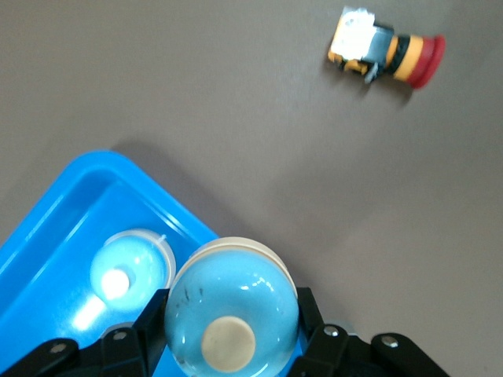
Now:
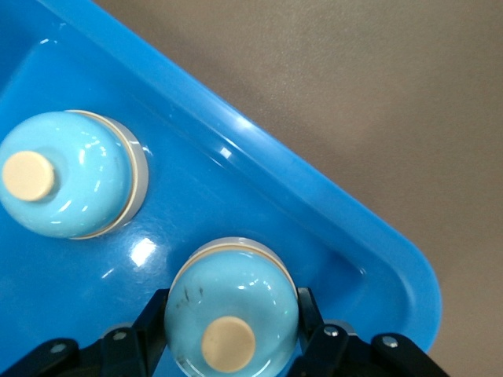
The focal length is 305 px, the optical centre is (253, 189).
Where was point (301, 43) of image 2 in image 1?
[274, 193]
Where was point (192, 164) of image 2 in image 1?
hidden
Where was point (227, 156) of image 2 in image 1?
hidden
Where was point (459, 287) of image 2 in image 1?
hidden
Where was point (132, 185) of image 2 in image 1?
[168, 279]
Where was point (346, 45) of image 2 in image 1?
[301, 196]
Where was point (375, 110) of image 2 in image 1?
[317, 236]
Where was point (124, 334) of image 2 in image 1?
on the gripper
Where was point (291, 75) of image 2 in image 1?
[267, 211]
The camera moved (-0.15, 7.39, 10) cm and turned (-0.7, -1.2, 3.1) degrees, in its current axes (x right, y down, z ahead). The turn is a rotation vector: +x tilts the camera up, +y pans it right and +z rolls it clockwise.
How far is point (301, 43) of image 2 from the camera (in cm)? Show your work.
Same point in image 1: (274, 193)
Lens distortion: small
With the camera's turn undone = (274, 193) rotated by (0.7, 1.2, -3.1) degrees = (281, 188)
Shift in y = 188 - 43 = 145 px
Pixels from centre = 188 - 189 = -1 px
Depth = (focal length · move down - pixels from centre · move ahead) / shift = (305 · 7.39 - (-1) · 10) / 145 = (2253.95 - (-10)) / 145 = 2263.95 / 145 = 15.6 cm
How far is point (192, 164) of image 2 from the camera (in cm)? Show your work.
Same point in image 1: hidden, so can't triangulate
Depth by eye ≈ 16.0 cm
